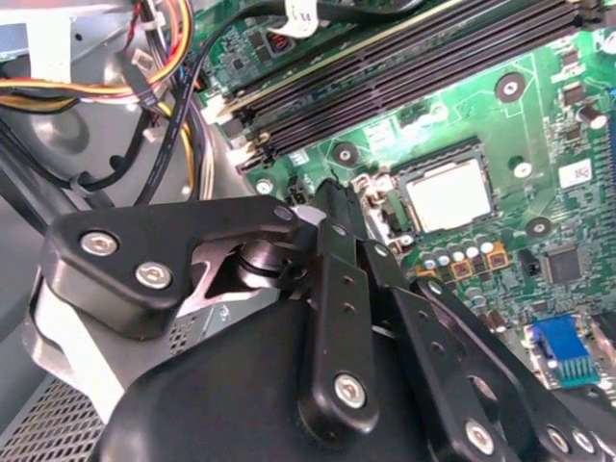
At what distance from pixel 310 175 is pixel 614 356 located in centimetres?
19.3

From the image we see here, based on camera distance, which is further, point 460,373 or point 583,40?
point 583,40

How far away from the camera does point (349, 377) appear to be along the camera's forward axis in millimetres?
66

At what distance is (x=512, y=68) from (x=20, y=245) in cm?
24.3

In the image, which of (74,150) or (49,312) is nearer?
(49,312)

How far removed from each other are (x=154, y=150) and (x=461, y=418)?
0.624ft

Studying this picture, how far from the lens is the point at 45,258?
0.227ft

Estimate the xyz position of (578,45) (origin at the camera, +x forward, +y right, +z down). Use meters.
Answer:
(0.149, 0.108, -0.073)

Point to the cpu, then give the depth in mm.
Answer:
(448, 195), 182 mm

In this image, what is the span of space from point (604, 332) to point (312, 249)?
0.199 metres

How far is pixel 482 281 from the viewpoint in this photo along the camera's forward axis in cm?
21.5

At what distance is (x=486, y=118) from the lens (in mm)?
168

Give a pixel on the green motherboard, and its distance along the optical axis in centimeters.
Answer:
[500, 126], 16.9 centimeters

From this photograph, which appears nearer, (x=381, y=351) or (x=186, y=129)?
(x=381, y=351)

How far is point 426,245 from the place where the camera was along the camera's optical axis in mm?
205

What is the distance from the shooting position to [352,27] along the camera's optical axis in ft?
0.485

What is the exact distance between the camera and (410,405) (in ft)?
0.245

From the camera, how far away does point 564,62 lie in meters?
0.153

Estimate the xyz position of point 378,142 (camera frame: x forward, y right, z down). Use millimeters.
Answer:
(178, 34, -40)
